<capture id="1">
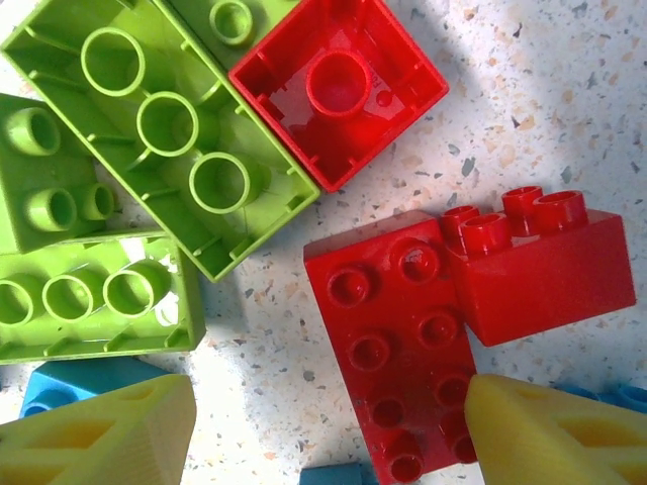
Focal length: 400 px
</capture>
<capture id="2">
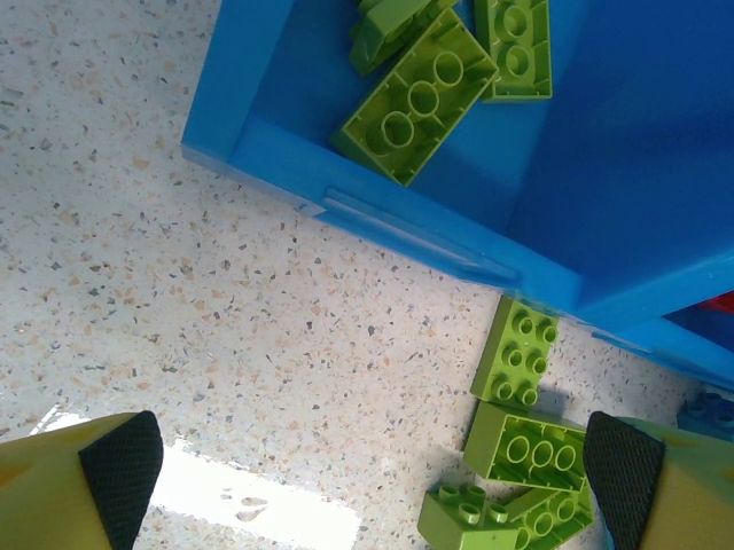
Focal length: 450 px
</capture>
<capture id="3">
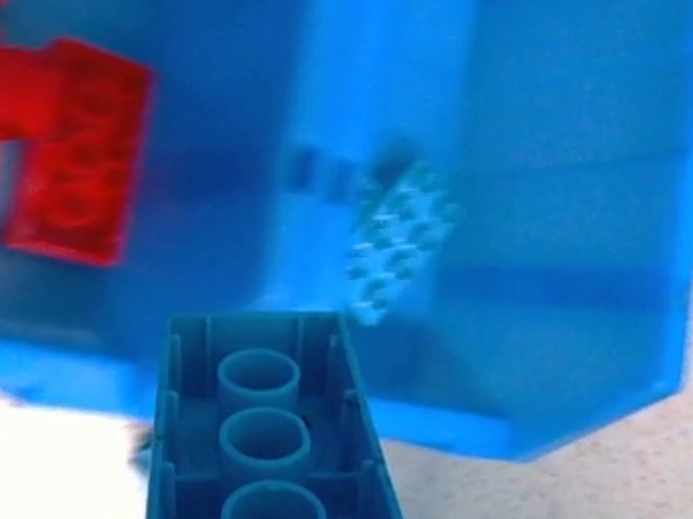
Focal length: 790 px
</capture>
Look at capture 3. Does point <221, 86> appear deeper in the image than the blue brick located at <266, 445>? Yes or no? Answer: Yes.
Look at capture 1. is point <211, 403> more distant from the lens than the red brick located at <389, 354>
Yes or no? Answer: Yes.
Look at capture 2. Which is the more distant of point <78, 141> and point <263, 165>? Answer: point <78, 141>
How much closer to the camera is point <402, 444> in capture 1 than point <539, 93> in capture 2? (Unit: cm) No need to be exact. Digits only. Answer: 10
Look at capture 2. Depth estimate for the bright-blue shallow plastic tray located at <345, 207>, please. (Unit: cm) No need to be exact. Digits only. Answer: 13
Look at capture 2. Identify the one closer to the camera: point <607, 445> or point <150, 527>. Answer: point <607, 445>
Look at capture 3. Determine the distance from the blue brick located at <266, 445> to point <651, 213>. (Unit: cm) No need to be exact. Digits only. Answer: 21
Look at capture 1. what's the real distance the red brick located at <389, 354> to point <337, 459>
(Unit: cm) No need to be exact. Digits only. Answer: 5
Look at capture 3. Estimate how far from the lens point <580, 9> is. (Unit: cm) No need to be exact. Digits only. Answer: 32
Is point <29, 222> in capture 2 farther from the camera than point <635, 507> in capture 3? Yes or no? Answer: No.
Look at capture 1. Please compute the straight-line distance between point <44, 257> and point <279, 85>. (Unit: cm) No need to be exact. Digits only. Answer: 8
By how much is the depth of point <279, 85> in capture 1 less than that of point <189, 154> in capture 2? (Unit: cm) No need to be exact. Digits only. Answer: 2
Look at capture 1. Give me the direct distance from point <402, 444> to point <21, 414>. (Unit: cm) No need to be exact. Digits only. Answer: 10
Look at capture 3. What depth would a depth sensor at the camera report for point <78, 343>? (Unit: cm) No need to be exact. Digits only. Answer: 25
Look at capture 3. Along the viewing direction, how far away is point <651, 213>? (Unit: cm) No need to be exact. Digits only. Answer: 28
